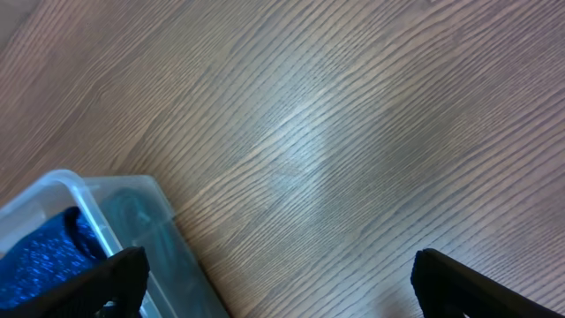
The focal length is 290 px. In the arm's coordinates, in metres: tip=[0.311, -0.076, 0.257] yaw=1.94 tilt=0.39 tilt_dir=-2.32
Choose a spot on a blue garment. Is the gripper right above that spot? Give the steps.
Blue garment: at (57, 252)
Going straight down, the gripper lands at: (318, 168)
Offset right in the image ≈ -0.269 m
Offset up in the image ≈ -0.083 m
Image right, in the arm's axes = (cos(yaw), sin(yaw)) = (cos(1.94), sin(1.94)) = (-0.361, 0.933)
Image up, in the arm's axes = (-sin(yaw), cos(yaw)) = (-0.933, -0.361)
Move = offset right * image right + offset up * image up = -0.269 * (-0.361, 0.933) + (-0.083) * (-0.933, -0.361) = (0.175, -0.221) m
Target = tip + move = (0.311, -0.076) + (0.175, -0.221) = (0.486, -0.297) m
Distance to move = sqrt(0.175^2 + (-0.221)^2) = 0.282 m
Lined up (within 0.02 m)? 0.282 >= 0.02, so no
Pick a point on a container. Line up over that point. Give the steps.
Container: at (138, 223)
Going straight down, the gripper lands at: (318, 168)
Offset right in the image ≈ -0.219 m
Offset up in the image ≈ -0.068 m
Image right, in the arm's axes = (cos(yaw), sin(yaw)) = (cos(1.94), sin(1.94)) = (-0.361, 0.933)
Image up, in the arm's axes = (-sin(yaw), cos(yaw)) = (-0.933, -0.361)
Move = offset right * image right + offset up * image up = -0.219 * (-0.361, 0.933) + (-0.068) * (-0.933, -0.361) = (0.143, -0.180) m
Target = tip + move = (0.311, -0.076) + (0.143, -0.180) = (0.454, -0.256) m
Distance to move = sqrt(0.143^2 + (-0.180)^2) = 0.230 m
Lined up before the move (within 0.02 m)? 0.230 >= 0.02, so no
